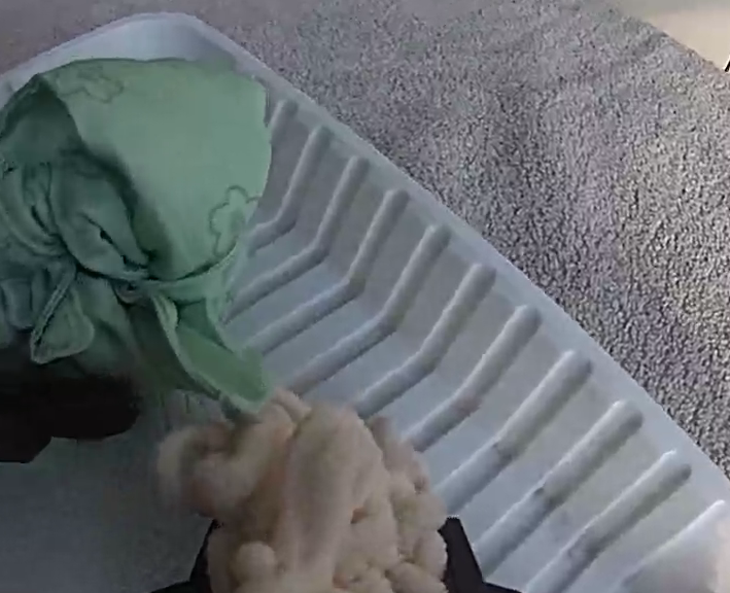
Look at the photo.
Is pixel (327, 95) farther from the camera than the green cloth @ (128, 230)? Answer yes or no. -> Yes
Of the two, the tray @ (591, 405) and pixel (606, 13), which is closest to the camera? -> The tray @ (591, 405)
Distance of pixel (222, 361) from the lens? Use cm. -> 11.2 cm
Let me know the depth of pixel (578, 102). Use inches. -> 9.2 in
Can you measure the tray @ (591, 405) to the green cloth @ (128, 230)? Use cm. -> 10.0 cm
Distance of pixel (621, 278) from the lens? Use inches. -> 7.2 in
